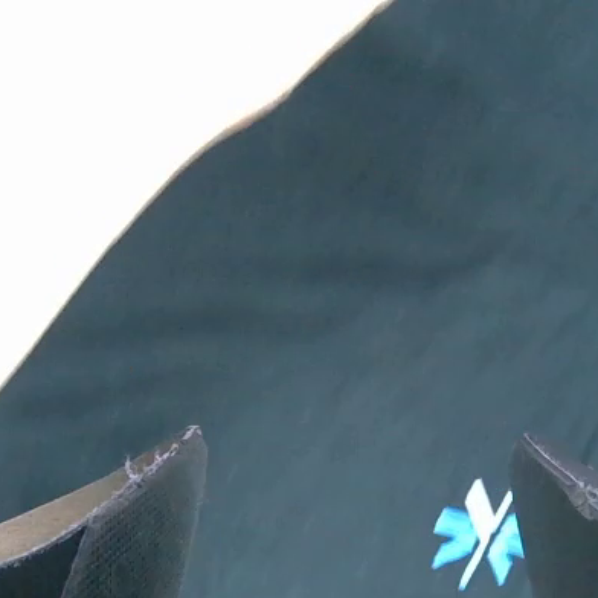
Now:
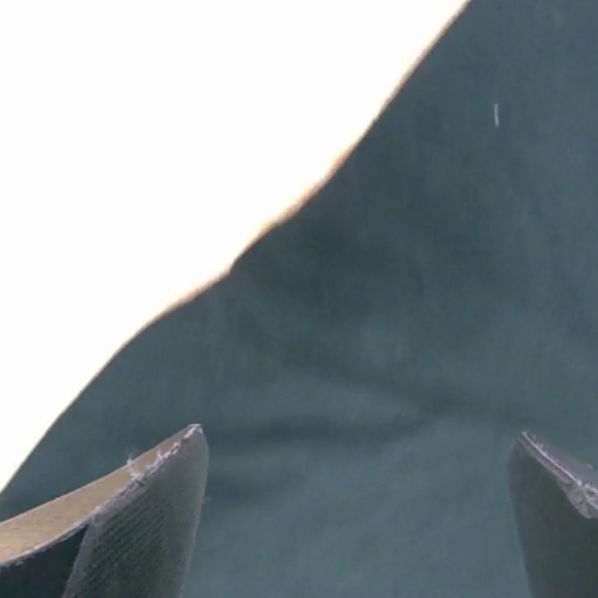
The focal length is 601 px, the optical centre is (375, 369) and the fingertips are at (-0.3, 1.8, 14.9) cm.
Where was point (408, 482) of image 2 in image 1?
[453, 330]
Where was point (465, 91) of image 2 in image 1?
out of view
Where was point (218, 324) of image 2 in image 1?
[278, 149]
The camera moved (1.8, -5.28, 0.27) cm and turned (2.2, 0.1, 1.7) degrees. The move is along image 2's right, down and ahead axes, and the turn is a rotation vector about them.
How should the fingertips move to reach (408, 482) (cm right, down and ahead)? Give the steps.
Match in image 1: (453, 330)
Lens distortion: small
With the camera's turn undone = (453, 330) rotated by (-2.2, -0.1, -1.7) degrees = (451, 351)
Shift in y = 351 - 482 = -131 px
Pixels from centre = 351 - 369 = -18 px
Depth = (focal length * move down - pixels from centre * move ahead) / shift = (601 * (-5.28) - (-18) * 0.27) / (-131) = (-3173.28 - (-4.86)) / (-131) = -3168.42 / (-131) = 24.2 cm
Right of the camera = (x - centre x) * depth / focal length = (408 - 375) * 24.2 / 601 = 1.3 cm
Down from the camera = (y - centre y) * depth / focal length = (482 - 369) * 24.2 / 601 = 4.6 cm
Offset = (right, down, depth) - fingertips = (1.3, 4.6, 24.2) - (-0.3, 1.8, 14.9) = (1.6, 2.8, 9.3) cm
Between the fingers? no
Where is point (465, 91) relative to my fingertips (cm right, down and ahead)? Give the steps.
Match in image 1: out of view, so can't triangulate
Depth by eye: about 20.1 cm
Right of the camera = (x - centre x) * depth / focal length = (465 - 375) * 20.1 / 601 = 3.0 cm
Down from the camera = (y - centre y) * depth / focal length = (91 - 369) * 20.1 / 601 = -9.3 cm
Offset = (right, down, depth) - fingertips = (3.0, -9.3, 20.1) - (-0.3, 1.8, 14.9) = (3.3, -11.1, 5.2) cm
Between the fingers? no
